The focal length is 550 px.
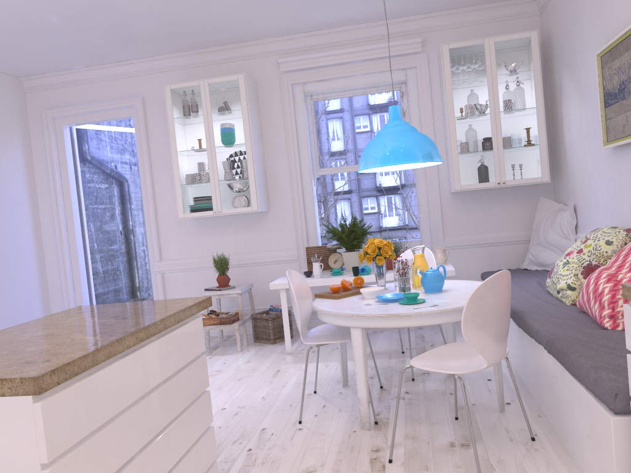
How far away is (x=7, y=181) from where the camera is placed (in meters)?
5.57

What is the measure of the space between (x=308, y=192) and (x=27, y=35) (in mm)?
2850

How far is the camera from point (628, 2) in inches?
124

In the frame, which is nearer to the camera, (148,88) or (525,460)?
(525,460)

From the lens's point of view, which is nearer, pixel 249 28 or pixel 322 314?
pixel 322 314

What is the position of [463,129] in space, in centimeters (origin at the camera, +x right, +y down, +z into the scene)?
(130, -94, 483)

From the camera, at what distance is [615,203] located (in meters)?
3.63

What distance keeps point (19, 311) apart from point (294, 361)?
311 cm

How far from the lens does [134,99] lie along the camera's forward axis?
18.7 ft

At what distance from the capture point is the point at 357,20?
5138mm

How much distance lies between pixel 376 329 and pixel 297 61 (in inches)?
107

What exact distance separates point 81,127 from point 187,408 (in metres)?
5.00

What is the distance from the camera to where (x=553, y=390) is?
104 inches

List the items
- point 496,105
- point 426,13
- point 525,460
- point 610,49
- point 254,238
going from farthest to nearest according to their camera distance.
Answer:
point 254,238 > point 426,13 > point 496,105 > point 610,49 > point 525,460

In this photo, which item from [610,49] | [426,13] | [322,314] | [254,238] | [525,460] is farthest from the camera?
[254,238]

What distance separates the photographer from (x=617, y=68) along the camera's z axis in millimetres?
3232

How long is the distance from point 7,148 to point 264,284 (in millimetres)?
2989

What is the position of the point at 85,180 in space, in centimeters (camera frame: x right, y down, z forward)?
(-263, -64, 624)

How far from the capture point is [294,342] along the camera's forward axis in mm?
5031

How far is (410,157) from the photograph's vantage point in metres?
3.34

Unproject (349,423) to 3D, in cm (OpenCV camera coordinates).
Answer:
(18, 103, 300)

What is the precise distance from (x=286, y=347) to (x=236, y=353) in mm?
533

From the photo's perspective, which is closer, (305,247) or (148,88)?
(305,247)
